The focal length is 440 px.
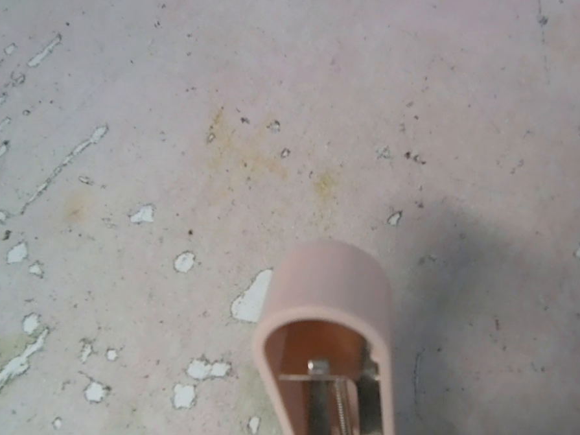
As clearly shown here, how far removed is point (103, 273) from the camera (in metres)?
0.16

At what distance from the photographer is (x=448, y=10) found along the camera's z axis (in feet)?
0.52

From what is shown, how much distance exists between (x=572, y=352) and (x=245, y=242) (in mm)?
103

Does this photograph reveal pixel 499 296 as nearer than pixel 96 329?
Yes

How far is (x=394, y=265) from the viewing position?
131mm

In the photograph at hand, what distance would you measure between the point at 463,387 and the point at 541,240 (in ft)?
0.15

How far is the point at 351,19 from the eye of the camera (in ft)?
0.55

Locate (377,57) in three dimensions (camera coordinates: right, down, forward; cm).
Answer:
(3.1, -4.9, 15.9)

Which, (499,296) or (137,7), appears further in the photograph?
(137,7)

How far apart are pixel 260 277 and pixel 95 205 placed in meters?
0.07

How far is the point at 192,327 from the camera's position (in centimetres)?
14.1

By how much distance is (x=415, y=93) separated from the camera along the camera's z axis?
150mm

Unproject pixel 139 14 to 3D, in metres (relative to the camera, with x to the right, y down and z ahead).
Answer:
(-0.056, -0.070, 0.193)

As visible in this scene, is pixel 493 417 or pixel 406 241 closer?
pixel 493 417

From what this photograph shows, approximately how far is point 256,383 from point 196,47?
0.386ft

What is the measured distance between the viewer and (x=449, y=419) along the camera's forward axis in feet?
0.37

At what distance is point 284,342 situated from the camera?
7.2 cm
